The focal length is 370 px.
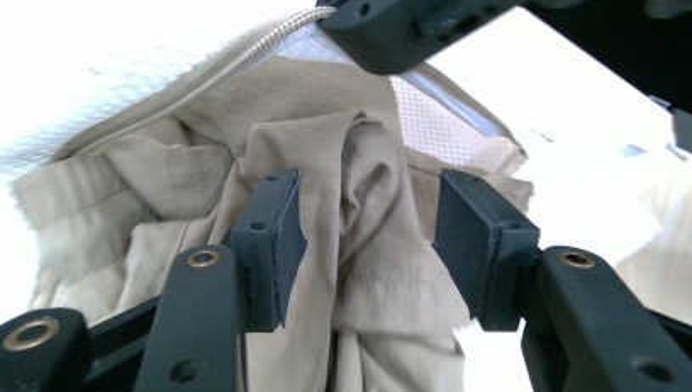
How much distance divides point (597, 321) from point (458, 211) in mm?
39

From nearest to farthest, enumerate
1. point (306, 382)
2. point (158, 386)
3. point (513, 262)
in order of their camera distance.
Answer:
1. point (158, 386)
2. point (513, 262)
3. point (306, 382)

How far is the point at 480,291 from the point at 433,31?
0.190 feet

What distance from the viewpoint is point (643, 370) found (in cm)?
4.8

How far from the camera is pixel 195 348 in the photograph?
50mm

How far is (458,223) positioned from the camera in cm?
8.8

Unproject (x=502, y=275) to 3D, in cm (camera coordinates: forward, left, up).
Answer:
(7.4, -3.1, -1.6)

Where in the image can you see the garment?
(360,155)

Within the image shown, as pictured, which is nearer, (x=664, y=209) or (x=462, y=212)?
(x=462, y=212)

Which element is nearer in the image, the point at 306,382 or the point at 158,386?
the point at 158,386

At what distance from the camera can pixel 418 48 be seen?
8.7cm

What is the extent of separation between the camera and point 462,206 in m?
0.087

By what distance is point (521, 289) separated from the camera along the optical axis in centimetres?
7.3

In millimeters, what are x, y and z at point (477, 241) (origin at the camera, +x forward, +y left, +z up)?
(79, -28, -10)

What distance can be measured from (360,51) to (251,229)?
5.0 cm

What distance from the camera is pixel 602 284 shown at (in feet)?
0.200

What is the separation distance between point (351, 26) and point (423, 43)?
17mm

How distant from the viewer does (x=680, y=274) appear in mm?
260
